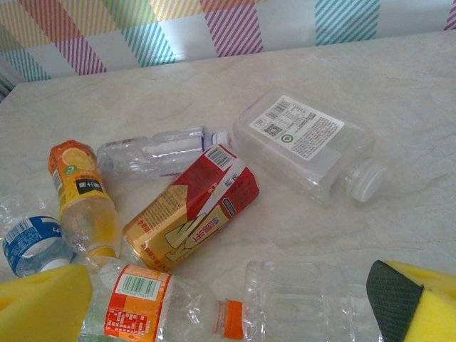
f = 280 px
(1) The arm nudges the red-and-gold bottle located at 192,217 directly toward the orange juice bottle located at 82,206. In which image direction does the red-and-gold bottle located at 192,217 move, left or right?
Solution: left
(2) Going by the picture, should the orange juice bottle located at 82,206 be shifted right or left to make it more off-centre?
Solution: left
